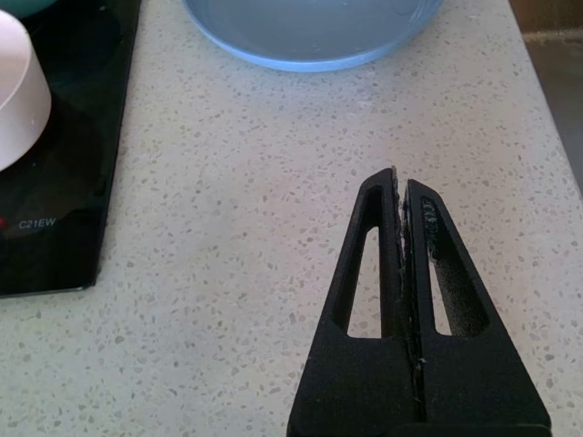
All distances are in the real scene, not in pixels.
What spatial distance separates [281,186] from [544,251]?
0.533 ft

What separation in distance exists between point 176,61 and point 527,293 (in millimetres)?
287

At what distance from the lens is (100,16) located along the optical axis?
16.03 inches

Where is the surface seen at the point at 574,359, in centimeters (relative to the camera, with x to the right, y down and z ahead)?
(14.9, 7.5, 25.0)

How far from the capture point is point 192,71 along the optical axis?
0.371 m

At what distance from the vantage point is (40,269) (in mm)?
309

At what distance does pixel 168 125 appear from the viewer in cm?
35.0

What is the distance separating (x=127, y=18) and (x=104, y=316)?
23.8cm

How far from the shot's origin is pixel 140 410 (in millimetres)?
268

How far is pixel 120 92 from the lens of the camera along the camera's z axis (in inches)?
14.44

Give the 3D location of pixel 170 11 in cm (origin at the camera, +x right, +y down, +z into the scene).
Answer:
(-9.3, -16.2, 40.3)

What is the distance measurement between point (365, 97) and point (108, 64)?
0.189 meters

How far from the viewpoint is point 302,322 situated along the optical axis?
27.9cm

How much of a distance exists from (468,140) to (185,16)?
23.7 centimetres

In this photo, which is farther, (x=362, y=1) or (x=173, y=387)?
(x=362, y=1)

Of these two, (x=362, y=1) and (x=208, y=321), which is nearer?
(x=208, y=321)

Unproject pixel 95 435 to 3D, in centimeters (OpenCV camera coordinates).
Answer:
(-9.7, 10.9, 26.6)

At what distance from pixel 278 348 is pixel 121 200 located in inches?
5.45

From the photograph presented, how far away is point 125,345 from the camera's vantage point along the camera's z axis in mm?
285

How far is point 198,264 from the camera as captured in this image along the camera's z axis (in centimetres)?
30.1
